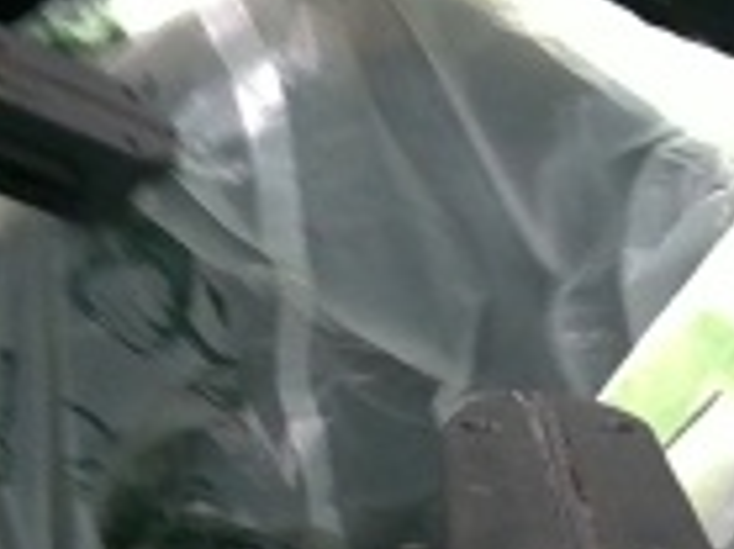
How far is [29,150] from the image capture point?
0.698ft

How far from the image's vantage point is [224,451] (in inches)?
11.33

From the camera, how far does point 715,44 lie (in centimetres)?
181.8

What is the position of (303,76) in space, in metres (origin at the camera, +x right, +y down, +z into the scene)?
(-0.013, -0.041, 0.248)

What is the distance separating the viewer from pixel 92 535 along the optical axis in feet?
0.948

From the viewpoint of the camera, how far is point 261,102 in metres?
0.249

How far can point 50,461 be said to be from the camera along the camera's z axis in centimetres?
27.9

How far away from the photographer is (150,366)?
27.5 cm

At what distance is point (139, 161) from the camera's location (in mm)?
221

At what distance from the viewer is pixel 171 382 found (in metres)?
0.278
